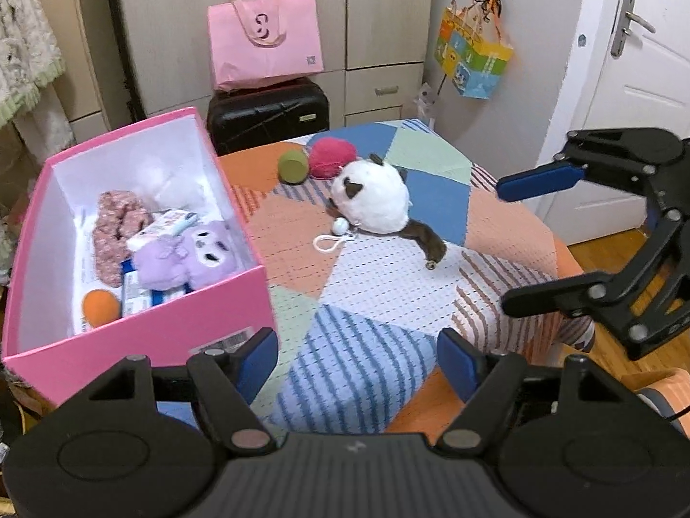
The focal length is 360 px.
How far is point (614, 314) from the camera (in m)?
0.12
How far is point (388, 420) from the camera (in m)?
0.28
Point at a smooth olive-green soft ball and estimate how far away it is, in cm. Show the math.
Pixel: (292, 165)
Endpoints: (293, 150), (293, 184)
Apparent span = 184 - 150 = 34 px
Physical span ≈ 4.3 cm
Depth = focal length × physical span / apparent span = 360 × 4.3 / 34 = 45.5 cm
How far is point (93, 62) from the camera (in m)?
0.83
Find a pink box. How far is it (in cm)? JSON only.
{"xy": [104, 158], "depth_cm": 35.0}
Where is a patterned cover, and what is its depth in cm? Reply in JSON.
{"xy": [362, 313], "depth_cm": 32.3}
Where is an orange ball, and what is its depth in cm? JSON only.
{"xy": [102, 309], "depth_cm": 26.6}
